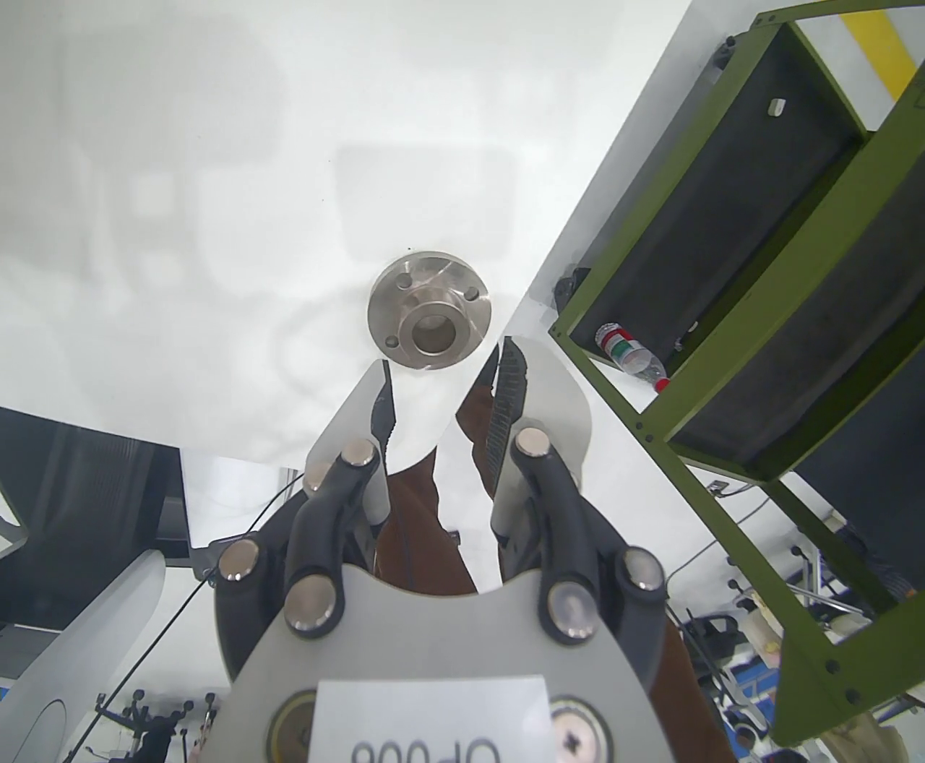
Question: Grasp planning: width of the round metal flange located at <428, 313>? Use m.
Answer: 0.055

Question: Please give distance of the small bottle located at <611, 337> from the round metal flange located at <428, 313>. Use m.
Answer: 0.719

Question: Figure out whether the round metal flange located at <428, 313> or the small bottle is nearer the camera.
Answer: round metal flange

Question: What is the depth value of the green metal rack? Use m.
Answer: 0.429

